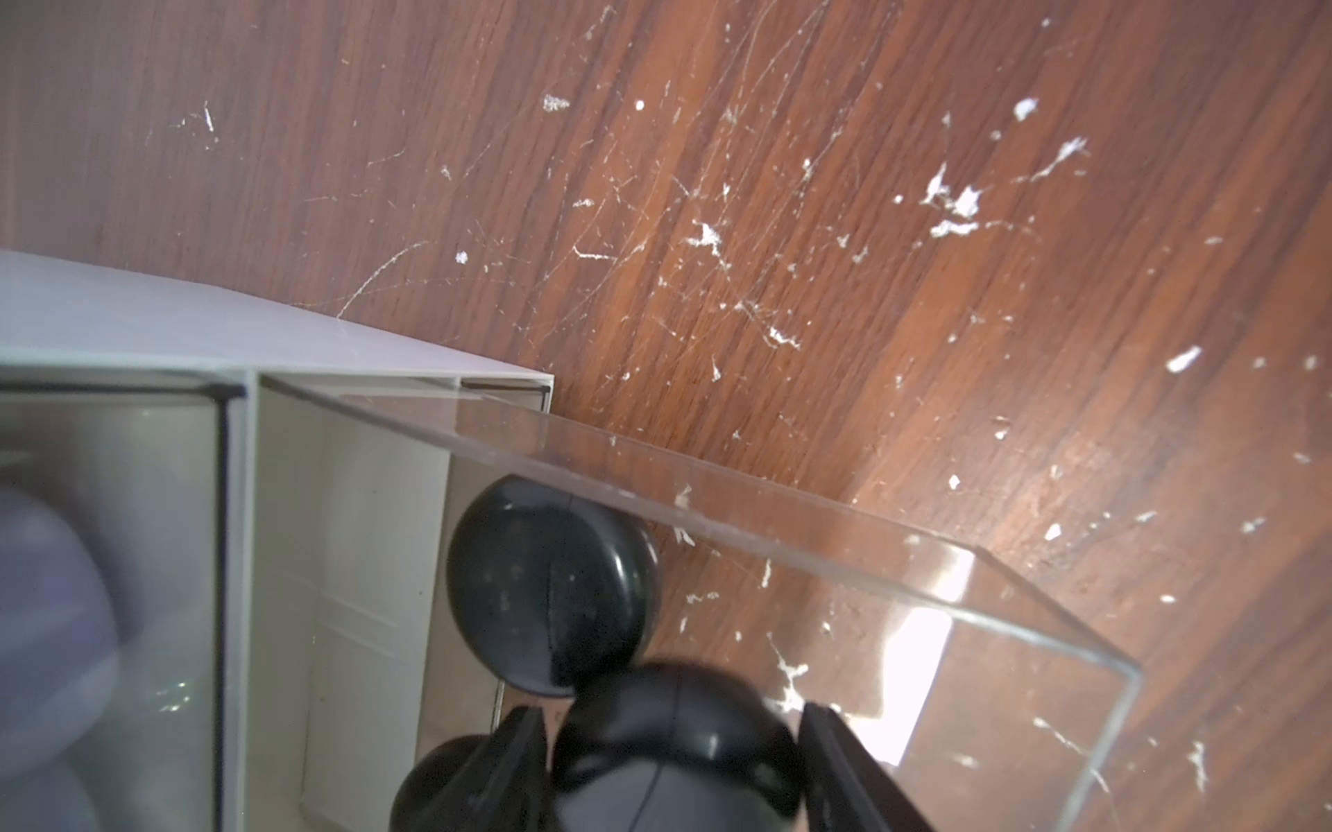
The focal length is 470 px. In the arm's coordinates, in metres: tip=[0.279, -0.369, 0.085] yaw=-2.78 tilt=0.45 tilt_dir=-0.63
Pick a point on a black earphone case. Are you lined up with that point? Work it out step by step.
Black earphone case: at (677, 749)
Going straight down, the gripper lands at: (666, 710)
Gap right in the image ≈ 0.006 m
Gap up in the image ≈ 0.001 m
Image right, in the arm's axes = (cos(yaw), sin(yaw)) = (cos(-2.78), sin(-2.78)) = (-0.935, -0.354)
Image up, in the arm's axes = (-sin(yaw), cos(yaw)) = (0.354, -0.935)
Move = gap right × image right + gap up × image up = 0.006 × (-0.935, -0.354) + 0.001 × (0.354, -0.935) = (-0.005, -0.003) m
Target = tip + move = (0.279, -0.369) + (-0.005, -0.003) = (0.274, -0.372) m
Length of the move = √((-0.005)² + (-0.003)²) = 0.006 m
Lined up (within 0.02 m)? 0.006 < 0.02, so yes
